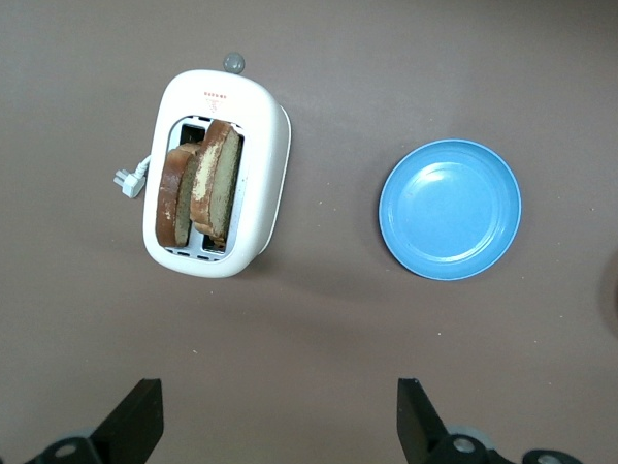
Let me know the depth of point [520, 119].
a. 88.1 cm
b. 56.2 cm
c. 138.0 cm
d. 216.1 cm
b
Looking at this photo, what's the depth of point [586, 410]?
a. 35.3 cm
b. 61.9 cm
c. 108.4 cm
b
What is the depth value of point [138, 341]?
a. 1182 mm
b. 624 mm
b
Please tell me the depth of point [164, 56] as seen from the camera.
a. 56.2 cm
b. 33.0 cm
a
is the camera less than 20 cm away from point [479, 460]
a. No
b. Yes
b
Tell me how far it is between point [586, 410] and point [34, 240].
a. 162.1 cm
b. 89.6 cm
b
